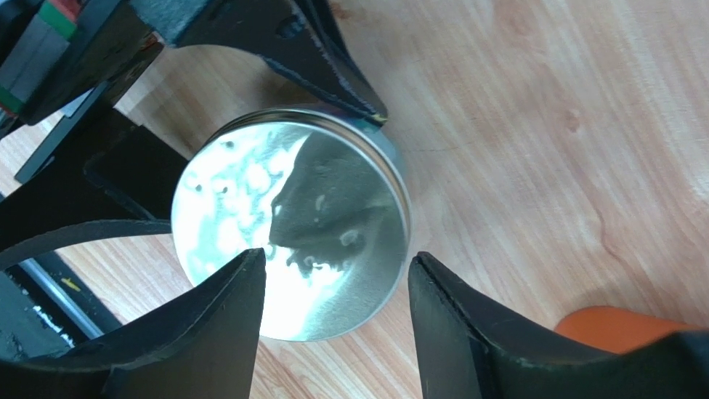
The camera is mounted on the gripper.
Please determine how far apart the lid at (x=314, y=209) and the spot at (x=488, y=264) are. (in mm) A rough figure will do. Just the number. 110
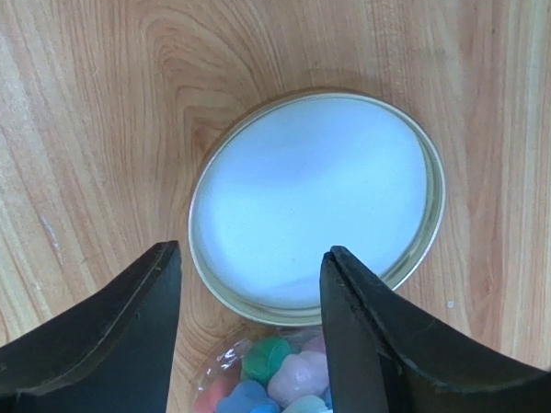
Please determine how far apart the spot at (x=404, y=28) and the spot at (x=226, y=306) are. (in mm) A rough figure will do. Just the number. 112
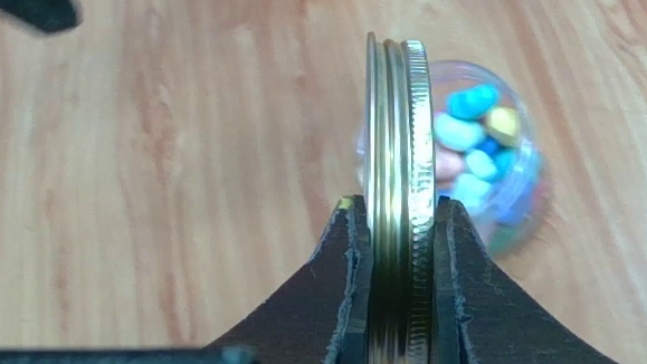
Please determine how far apart the spot at (x=152, y=18) and the lid at (x=398, y=210) are. (in mm) A rough figure will do. Just the number. 457
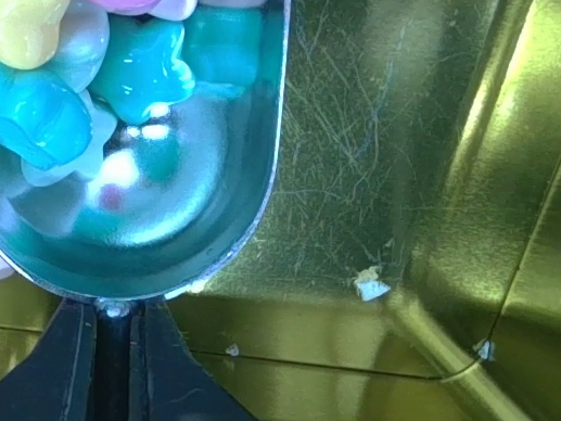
Please determine how far apart the open gold-lined tin at (x=468, y=89) and the spot at (x=531, y=11) are. (in mm) A rough figure will do. Just the number. 26
